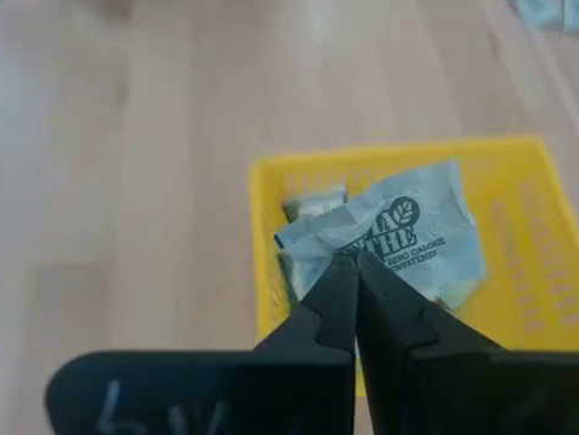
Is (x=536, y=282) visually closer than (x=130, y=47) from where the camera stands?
Yes

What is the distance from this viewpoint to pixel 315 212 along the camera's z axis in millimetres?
212

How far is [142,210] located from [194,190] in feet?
0.110

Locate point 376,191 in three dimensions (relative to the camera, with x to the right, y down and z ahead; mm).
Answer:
(33, -10, 146)

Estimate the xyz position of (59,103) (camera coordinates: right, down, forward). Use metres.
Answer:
(-0.161, -0.080, 0.281)

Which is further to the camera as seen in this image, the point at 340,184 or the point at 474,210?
the point at 474,210

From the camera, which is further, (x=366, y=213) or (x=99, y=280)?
(x=99, y=280)

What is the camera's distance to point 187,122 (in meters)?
0.272

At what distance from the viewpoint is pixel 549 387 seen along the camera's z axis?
3.2 cm

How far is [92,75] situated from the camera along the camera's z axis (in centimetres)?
29.2

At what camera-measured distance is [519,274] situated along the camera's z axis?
20.7 centimetres

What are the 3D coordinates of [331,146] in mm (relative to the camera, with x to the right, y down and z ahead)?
(29, -48, 262)

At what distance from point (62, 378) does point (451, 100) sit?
0.297m

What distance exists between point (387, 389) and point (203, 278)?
16.8 cm

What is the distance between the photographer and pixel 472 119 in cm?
27.0

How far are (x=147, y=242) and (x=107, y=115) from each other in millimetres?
103

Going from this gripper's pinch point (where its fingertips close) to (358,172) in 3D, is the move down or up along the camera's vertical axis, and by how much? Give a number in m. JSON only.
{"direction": "up", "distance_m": 0.042}

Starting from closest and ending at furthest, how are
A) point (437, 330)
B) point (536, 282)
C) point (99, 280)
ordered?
point (437, 330) < point (536, 282) < point (99, 280)

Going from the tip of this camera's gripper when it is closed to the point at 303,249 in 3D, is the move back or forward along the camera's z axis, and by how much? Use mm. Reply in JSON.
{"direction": "forward", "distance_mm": 42}

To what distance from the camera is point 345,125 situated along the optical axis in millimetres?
270

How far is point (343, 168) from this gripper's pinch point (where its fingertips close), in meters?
0.101

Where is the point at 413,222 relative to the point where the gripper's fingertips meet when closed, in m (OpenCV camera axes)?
(0.031, -0.016, 0.039)

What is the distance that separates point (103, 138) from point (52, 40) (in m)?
0.108

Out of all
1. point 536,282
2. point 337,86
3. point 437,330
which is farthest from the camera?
point 337,86

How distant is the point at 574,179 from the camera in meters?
0.249

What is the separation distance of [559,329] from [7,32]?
0.421 meters

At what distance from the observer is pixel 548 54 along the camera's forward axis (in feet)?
0.970
